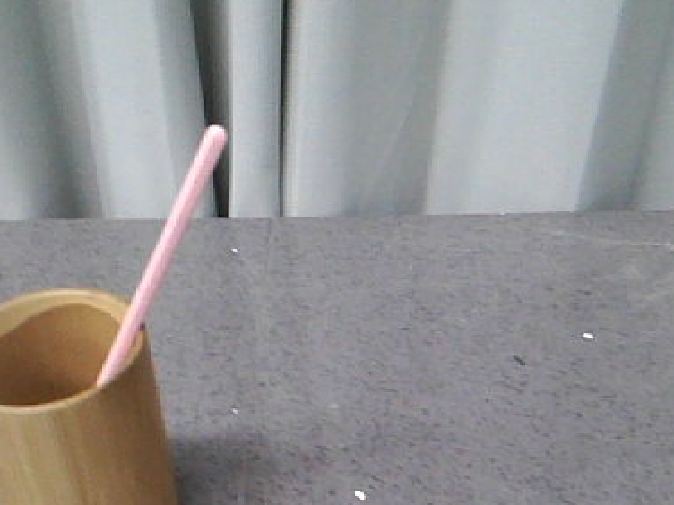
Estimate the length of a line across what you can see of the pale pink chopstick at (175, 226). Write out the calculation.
Physical size: about 11.0 cm
Opposite edges: (107, 382), (220, 126)
Apparent size = sqrt((220 - 107)^2 + (382 - 126)^2) = 280 px
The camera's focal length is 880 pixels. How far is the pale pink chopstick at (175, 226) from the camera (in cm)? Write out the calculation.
Depth = focal length * physical size / apparent size = 880 * 11.0 / 280 = 34.6 cm
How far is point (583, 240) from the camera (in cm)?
66.9
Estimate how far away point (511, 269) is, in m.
0.642
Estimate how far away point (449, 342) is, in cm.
57.4
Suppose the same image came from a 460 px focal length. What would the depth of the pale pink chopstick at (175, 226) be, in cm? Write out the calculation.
Depth = focal length * physical size / apparent size = 460 * 11.0 / 280 = 18.1 cm
